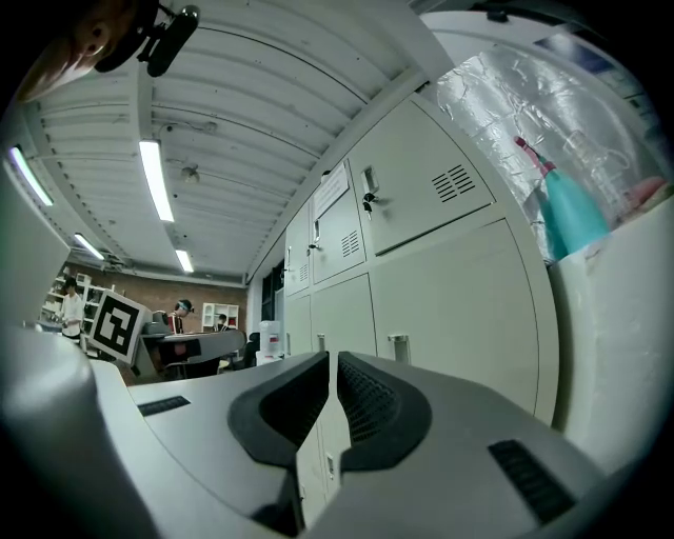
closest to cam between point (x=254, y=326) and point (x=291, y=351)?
Point (x=291, y=351).
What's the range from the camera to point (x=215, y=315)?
Around 4.03m.
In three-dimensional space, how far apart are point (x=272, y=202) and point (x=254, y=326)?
Around 3.34m.
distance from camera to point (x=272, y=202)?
Around 2.12m.
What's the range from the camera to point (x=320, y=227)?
Around 0.61m.
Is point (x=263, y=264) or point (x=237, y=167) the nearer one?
Point (x=237, y=167).
